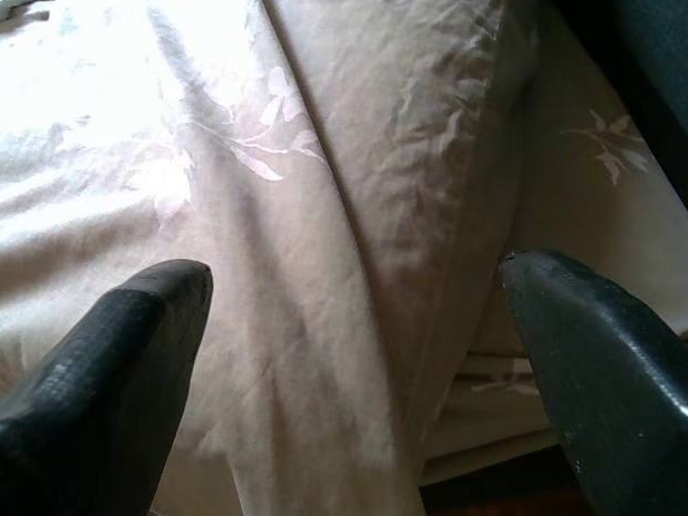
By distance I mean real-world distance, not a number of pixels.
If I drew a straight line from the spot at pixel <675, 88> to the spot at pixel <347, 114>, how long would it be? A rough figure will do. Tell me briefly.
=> ~9 inches
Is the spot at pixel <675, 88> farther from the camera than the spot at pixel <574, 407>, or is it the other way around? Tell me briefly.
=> Looks like the spot at pixel <675, 88>.
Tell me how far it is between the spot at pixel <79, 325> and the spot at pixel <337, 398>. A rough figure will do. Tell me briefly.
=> roughly 4 inches
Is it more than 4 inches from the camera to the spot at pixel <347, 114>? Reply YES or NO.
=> YES
